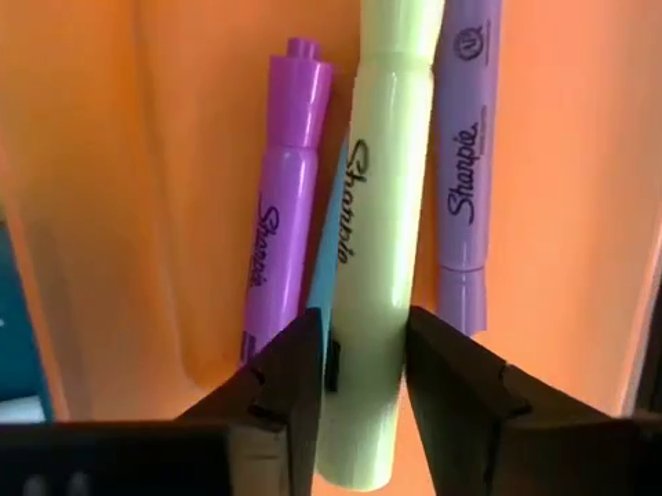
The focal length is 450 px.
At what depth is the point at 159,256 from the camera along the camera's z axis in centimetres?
14.7

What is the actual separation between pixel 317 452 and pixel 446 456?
3.7 centimetres

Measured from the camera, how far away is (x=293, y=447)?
0.215ft

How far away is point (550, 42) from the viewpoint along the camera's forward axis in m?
0.142

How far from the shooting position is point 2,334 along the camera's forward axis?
147 millimetres

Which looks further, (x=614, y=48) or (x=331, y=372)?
(x=614, y=48)

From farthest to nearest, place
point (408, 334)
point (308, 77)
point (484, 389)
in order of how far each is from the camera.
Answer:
point (308, 77) → point (408, 334) → point (484, 389)

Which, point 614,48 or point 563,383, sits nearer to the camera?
point 614,48

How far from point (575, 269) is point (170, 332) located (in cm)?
15.0

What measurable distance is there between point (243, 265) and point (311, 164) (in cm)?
4.3

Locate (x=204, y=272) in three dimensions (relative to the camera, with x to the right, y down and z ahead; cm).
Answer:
(-4.3, 0.8, 15.0)

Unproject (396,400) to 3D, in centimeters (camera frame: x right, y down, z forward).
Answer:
(1.5, 3.5, 10.3)

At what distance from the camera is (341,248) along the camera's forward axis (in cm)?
10.0

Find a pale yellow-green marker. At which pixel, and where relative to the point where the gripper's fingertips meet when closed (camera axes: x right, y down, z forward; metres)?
[374, 207], offset (0.002, -0.027, -0.015)

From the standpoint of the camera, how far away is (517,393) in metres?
0.065

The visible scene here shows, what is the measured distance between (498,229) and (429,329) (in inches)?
3.24

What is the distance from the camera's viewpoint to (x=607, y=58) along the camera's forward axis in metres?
0.146

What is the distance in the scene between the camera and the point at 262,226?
136mm
